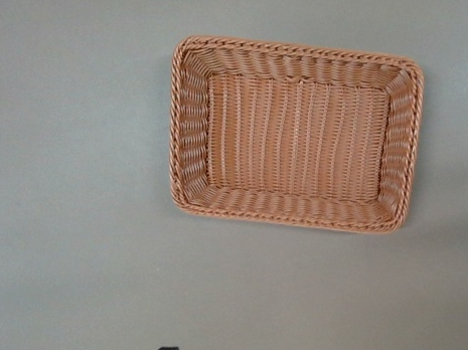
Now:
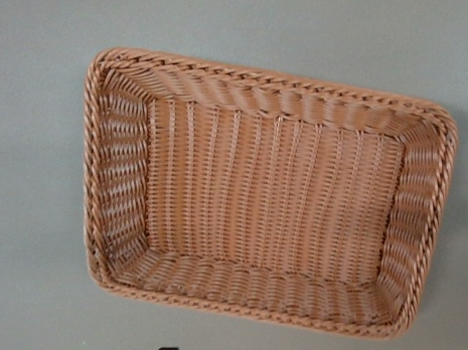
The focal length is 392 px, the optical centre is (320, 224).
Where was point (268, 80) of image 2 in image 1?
[293, 50]
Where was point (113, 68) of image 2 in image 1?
[190, 50]
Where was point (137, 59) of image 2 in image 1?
[206, 43]
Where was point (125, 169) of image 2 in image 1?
[194, 124]
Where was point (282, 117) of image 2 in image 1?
[302, 80]
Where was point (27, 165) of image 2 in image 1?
[121, 130]
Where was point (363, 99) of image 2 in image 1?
[358, 57]
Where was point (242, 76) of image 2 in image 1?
[276, 49]
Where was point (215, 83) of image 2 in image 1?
[258, 56]
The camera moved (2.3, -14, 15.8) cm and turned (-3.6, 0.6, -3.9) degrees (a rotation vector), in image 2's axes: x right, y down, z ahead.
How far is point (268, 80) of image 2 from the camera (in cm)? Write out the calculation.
In image 1: (293, 50)
Lens distortion: small
Without the rotation = (293, 50) rotated by (3.6, -0.6, 3.9) degrees = (301, 18)
Shift in y = 18 - 80 = -62 px
Pixels from centre = 18 - 224 = -206 px
Depth = (focal length × move down - pixels from centre × move ahead) / shift = (392 × (-14) - (-206) × 15.8) / (-62) = (-5488 - (-3254.8)) / (-62) = -2233.2 / (-62) = 36.0 cm
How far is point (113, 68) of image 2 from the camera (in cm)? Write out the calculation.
In image 1: (190, 50)
Lens distortion: small
Without the rotation = (190, 50) rotated by (3.6, -0.6, 3.9) degrees = (195, 10)
Shift in x = 195 - 113 = 82 px
Pixels from centre = 195 - 320 = -125 px
Depth = (focal length × move right - pixels from centre × move ahead) / shift = (392 × 2.3 - (-125) × 15.8) / 82 = (901.6 - (-1975)) / 82 = 2876.6 / 82 = 35.1 cm
